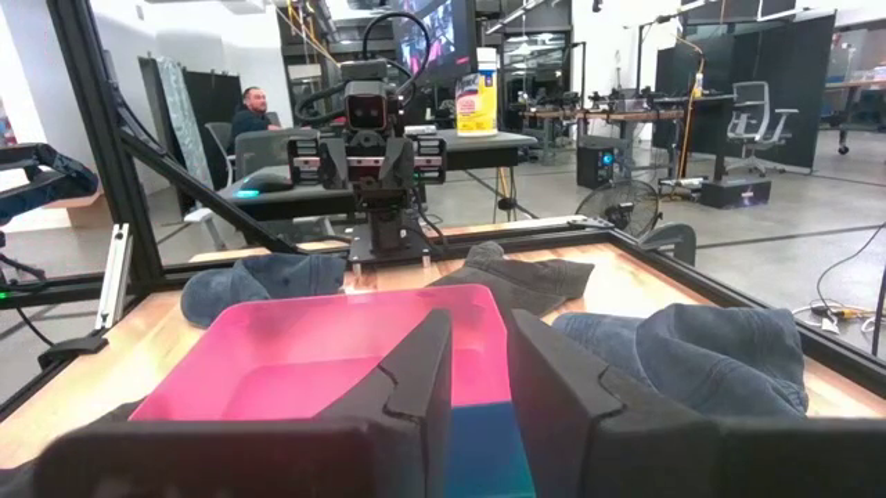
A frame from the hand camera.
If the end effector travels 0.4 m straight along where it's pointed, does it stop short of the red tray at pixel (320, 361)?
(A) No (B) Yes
(A)
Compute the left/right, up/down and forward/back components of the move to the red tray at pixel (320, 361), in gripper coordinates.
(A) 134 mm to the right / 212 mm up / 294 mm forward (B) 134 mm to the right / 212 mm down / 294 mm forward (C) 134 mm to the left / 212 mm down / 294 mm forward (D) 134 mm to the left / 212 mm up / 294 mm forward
(C)
